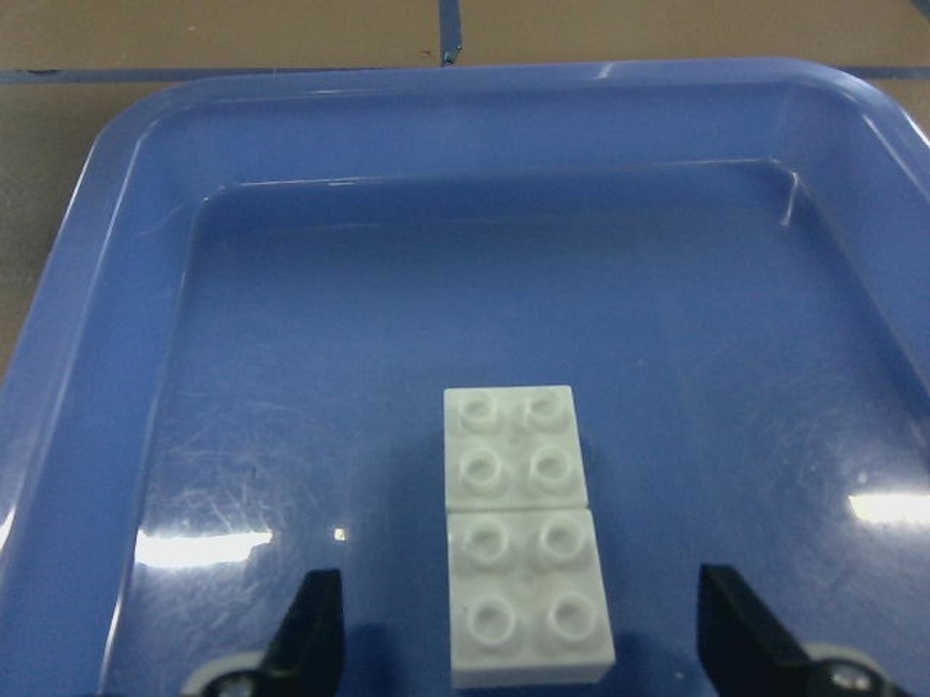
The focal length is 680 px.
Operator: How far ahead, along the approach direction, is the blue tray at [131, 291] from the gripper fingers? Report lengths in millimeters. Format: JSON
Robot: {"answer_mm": 37}
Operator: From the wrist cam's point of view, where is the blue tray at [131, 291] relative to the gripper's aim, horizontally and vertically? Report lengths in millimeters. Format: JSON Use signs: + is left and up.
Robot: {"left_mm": 107, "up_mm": 70}
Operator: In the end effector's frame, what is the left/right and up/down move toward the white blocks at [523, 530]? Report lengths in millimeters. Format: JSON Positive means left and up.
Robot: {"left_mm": 0, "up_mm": 19}
